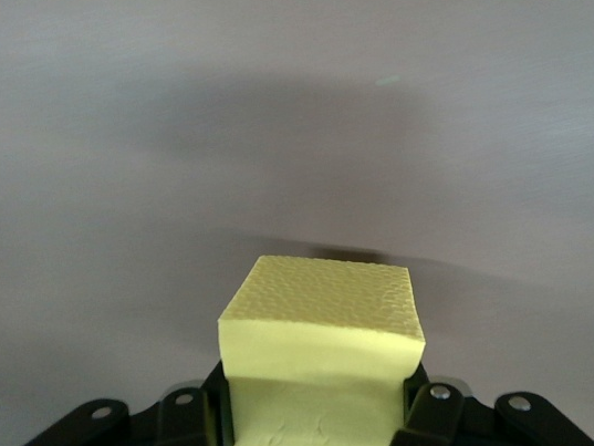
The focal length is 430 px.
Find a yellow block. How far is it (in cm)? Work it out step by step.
Position in the image: (322, 340)
Opposite edges: (221, 359), (419, 359)
Span in pixels = 419 - 221 = 198 px
True span ≈ 5.4 cm
Distance from the camera = focal length * true span / span in pixels = 430 * 5.4 / 198 = 11.7 cm
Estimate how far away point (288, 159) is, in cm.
19.5
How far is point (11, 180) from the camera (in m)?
0.211
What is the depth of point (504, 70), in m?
0.179
